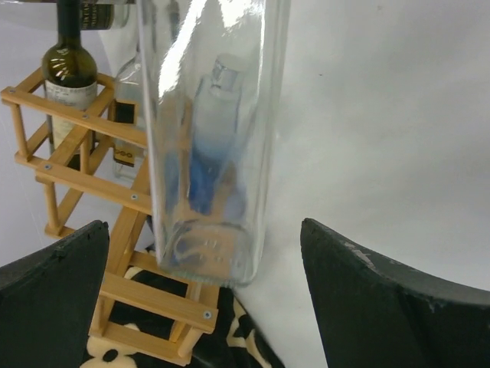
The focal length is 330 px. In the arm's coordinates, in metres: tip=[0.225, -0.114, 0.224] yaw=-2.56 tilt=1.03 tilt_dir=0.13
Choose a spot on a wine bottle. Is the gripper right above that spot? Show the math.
Wine bottle: pixel (68, 67)
Going straight down, the gripper lands at: (430, 134)
Gap right in the image ≈ -0.387 m
Gap up in the image ≈ 0.017 m
Image right, in the arm's axes = (cos(yaw), sin(yaw)) = (cos(-2.56), sin(-2.56)) = (-0.836, -0.549)
Image up, in the arm's axes = (-sin(yaw), cos(yaw)) = (0.549, -0.836)
Move = gap right × image right + gap up × image up = -0.387 × (-0.836, -0.549) + 0.017 × (0.549, -0.836) = (0.333, 0.198) m
Target = tip + move = (0.225, -0.114) + (0.333, 0.198) = (0.558, 0.084) m
Distance to move = √(0.333² + 0.198²) = 0.387 m
Lined up (within 0.02 m)? 0.387 ≥ 0.02, so no
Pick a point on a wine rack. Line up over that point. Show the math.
Wine rack: pixel (192, 310)
Going straight down, the gripper lands at: (430, 134)
Gap right in the image ≈ -0.082 m
Gap up in the image ≈ -0.160 m
Image right, in the arm's axes = (cos(yaw), sin(yaw)) = (cos(-2.56), sin(-2.56)) = (-0.836, -0.549)
Image up, in the arm's axes = (-sin(yaw), cos(yaw)) = (0.549, -0.836)
Move = gap right × image right + gap up × image up = -0.082 × (-0.836, -0.549) + (-0.160) × (0.549, -0.836) = (-0.019, 0.179) m
Target = tip + move = (0.225, -0.114) + (-0.019, 0.179) = (0.206, 0.065) m
Distance to move = √((-0.019)² + 0.179²) = 0.180 m
Already lined up (within 0.02 m)? 0.180 ≥ 0.02, so no
